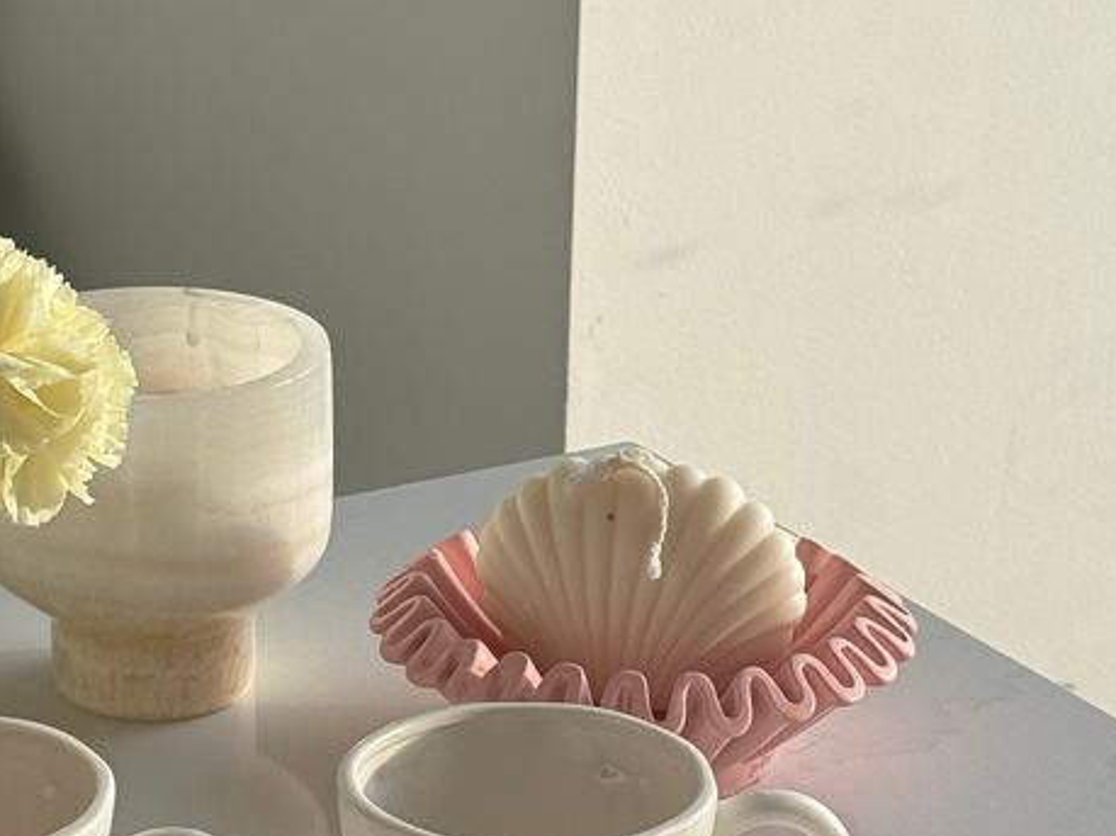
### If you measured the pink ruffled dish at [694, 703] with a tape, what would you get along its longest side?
0.15 m

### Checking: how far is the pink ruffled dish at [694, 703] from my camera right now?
1.23 m

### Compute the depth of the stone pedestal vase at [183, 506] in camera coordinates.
1.26 m

